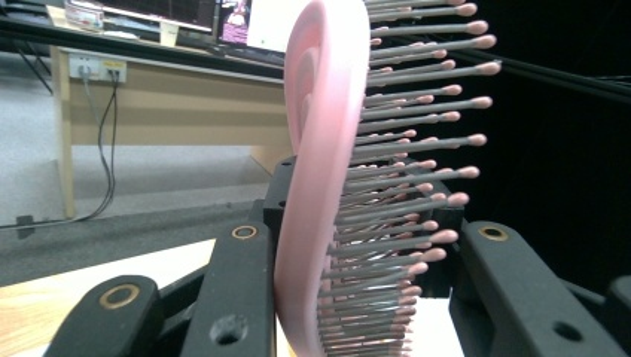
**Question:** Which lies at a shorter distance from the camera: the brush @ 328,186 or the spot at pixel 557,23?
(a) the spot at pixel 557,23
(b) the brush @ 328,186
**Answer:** (b)

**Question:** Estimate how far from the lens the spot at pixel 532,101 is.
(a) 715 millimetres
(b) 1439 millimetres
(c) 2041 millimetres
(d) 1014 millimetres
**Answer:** (d)

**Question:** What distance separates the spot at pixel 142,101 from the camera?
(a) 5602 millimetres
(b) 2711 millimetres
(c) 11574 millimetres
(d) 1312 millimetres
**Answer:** (d)

